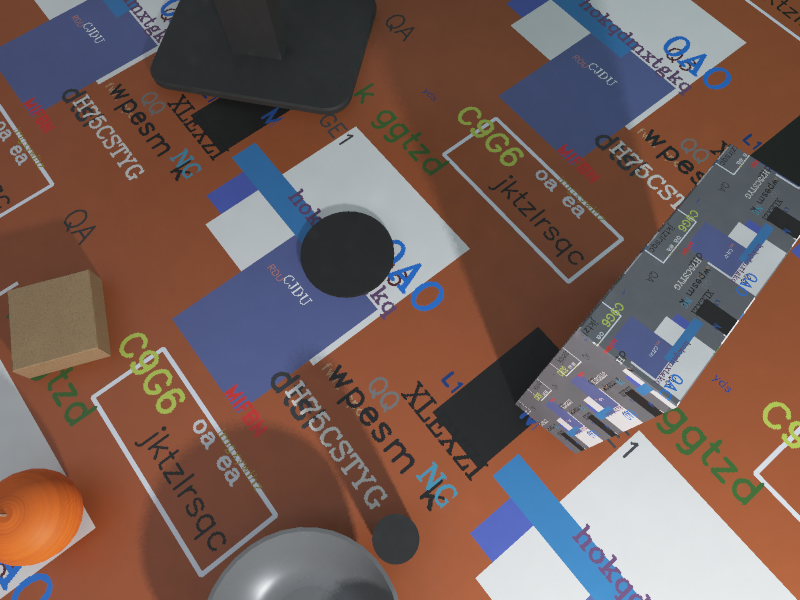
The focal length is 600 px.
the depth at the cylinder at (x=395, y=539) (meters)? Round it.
Close to 0.42 m.
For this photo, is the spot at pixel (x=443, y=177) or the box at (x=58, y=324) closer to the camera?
The box at (x=58, y=324) is closest.
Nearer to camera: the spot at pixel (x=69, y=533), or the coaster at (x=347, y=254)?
That's the spot at pixel (x=69, y=533).
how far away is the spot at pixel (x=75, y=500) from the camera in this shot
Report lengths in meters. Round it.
0.46 m or so.
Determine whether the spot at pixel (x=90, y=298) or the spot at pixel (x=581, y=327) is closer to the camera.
The spot at pixel (x=581, y=327) is nearer the lens.
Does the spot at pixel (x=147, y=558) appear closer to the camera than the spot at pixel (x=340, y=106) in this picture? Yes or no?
yes
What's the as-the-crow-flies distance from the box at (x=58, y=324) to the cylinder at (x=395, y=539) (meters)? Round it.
I get 0.34 m.
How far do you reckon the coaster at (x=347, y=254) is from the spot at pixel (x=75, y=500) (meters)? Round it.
About 0.30 m.
